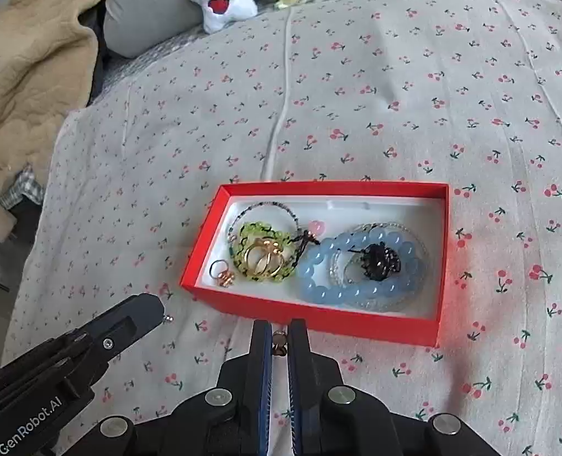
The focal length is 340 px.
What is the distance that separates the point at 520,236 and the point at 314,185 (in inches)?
6.32

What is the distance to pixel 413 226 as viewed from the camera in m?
0.212

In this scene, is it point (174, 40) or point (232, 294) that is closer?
point (232, 294)

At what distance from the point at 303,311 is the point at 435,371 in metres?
0.097

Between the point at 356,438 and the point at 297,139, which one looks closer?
the point at 356,438

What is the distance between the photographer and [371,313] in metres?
0.175

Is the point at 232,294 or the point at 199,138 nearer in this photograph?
the point at 232,294

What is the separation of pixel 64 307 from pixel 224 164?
0.284m

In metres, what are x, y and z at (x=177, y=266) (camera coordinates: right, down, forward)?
(-0.100, 0.037, 0.317)

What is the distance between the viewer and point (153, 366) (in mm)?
271

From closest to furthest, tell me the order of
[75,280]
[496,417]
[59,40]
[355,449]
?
[355,449] → [496,417] → [75,280] → [59,40]

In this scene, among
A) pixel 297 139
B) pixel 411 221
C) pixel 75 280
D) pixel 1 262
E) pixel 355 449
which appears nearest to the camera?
pixel 355 449

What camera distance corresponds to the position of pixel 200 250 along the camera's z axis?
10.15 inches

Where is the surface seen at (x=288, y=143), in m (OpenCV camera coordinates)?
(0.008, -0.086, 0.340)

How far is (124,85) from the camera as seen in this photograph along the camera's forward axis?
1.814ft

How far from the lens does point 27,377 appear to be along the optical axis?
0.309 ft

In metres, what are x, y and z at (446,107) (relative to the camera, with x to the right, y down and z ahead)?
(0.161, -0.119, 0.290)

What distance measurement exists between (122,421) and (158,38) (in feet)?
2.911

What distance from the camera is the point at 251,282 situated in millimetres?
242

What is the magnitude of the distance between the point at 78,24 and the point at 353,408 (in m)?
0.928

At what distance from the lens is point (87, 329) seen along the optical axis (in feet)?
0.427

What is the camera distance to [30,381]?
92 millimetres

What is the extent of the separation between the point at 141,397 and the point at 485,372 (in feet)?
0.912
